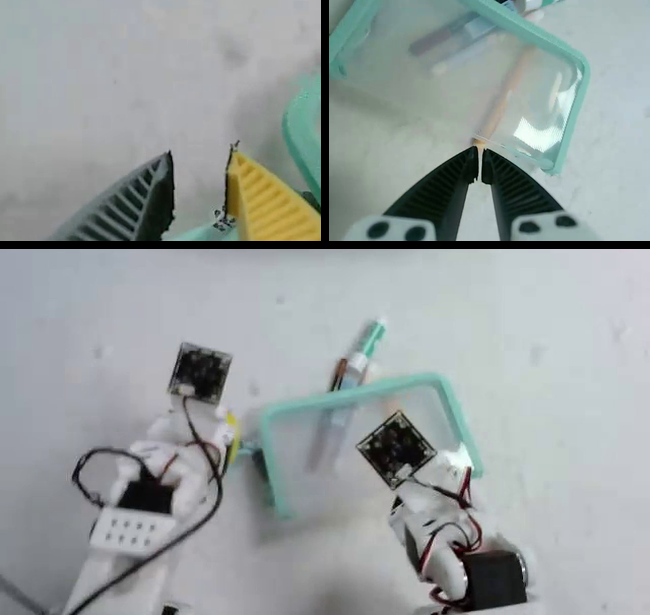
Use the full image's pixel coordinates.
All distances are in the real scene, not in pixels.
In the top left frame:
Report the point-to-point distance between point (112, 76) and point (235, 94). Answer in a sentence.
The distance is about 7cm.
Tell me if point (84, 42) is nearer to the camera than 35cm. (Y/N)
Y
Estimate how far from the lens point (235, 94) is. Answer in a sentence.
It's about 21cm away.
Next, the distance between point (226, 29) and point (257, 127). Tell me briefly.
Approximately 6cm.
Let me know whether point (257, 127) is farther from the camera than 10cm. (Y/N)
Y
